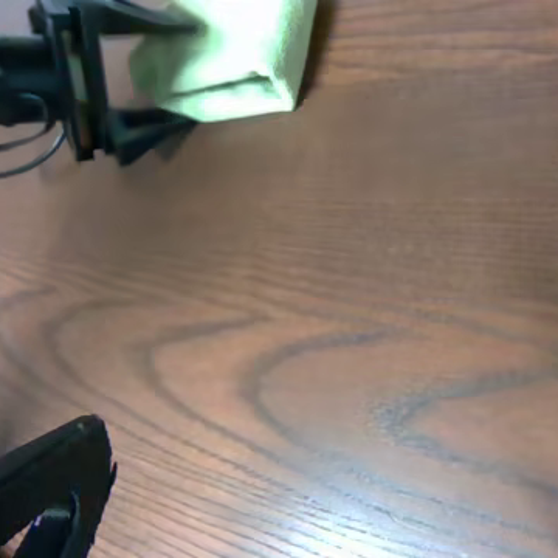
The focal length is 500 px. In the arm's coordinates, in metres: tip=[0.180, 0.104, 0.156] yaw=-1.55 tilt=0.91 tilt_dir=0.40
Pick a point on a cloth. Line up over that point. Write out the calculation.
Cloth: pixel (220, 75)
Spot straight below the gripper: (501, 476)
Offset right in the image ≈ -0.163 m
Offset up in the image ≈ 0.269 m
Image right, in the arm's axes = (cos(yaw), sin(yaw)) = (cos(-1.55), sin(-1.55)) = (0.021, -1.000)
Image up, in the arm's axes = (-sin(yaw), cos(yaw)) = (1.000, 0.021)
Move = offset right × image right + offset up × image up = -0.163 × (0.021, -1.000) + 0.269 × (1.000, 0.021) = (0.266, 0.169) m
New position = tip + move = (0.180, 0.104) + (0.266, 0.169) = (0.446, 0.273) m
Distance to move = √(0.266² + 0.169²) = 0.315 m
Already lined up (within 0.02 m)? 0.315 ≥ 0.02, so no
